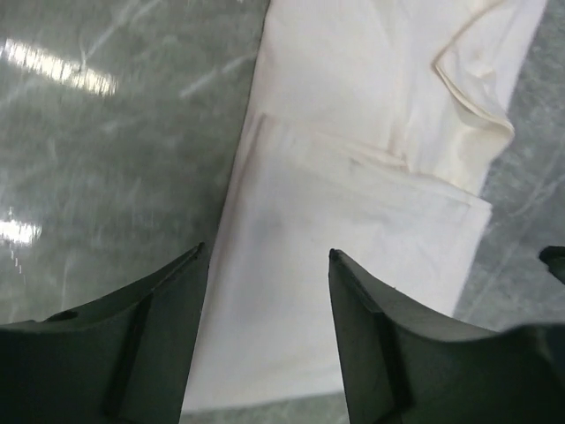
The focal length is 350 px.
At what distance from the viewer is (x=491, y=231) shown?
0.363 meters

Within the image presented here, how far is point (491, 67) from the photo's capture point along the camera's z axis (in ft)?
0.977

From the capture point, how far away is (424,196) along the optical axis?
0.282 meters

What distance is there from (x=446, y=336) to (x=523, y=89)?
1.205 feet

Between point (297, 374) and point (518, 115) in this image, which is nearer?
point (297, 374)

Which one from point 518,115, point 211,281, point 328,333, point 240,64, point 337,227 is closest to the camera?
point 240,64

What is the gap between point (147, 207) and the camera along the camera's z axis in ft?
0.646

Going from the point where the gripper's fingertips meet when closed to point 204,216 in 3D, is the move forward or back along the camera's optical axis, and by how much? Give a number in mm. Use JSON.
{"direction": "forward", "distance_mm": 65}

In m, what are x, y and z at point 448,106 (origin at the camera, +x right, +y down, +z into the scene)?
(0.136, -0.088, 0.280)

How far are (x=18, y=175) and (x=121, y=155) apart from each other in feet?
0.155

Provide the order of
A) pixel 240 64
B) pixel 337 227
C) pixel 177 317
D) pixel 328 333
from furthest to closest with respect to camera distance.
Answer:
pixel 328 333, pixel 337 227, pixel 240 64, pixel 177 317

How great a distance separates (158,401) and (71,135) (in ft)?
0.459

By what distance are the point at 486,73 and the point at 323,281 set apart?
0.752 feet

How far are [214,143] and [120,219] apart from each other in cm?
6.9

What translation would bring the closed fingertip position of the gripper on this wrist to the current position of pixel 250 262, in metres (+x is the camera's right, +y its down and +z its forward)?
(-0.014, 0.014, 0.078)

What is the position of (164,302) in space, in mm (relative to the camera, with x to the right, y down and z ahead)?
(-33, 25, 96)

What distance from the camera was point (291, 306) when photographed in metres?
0.253

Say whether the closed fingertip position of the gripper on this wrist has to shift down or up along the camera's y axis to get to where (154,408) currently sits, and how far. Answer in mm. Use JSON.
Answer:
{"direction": "down", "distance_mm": 34}

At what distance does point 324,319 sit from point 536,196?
0.298m

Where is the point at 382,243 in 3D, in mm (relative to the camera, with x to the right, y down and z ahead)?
(81, 23, 275)

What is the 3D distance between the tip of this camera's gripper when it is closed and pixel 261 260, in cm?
8.3

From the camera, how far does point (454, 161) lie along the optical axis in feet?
0.964

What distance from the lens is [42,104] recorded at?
16.4cm

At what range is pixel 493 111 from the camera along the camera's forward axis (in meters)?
0.302

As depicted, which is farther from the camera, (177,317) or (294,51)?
(294,51)

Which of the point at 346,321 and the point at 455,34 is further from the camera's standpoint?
the point at 455,34

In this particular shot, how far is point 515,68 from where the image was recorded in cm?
31.6
